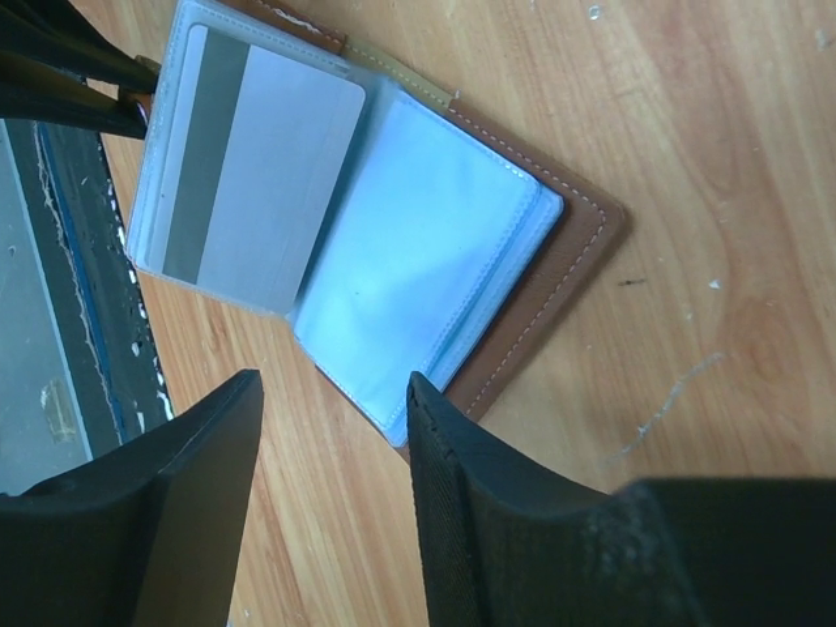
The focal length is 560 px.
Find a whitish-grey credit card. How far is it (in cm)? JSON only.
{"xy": [265, 116], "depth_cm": 17.0}
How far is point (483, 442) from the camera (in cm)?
9.5
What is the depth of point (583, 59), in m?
0.14
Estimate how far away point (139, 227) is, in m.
0.19
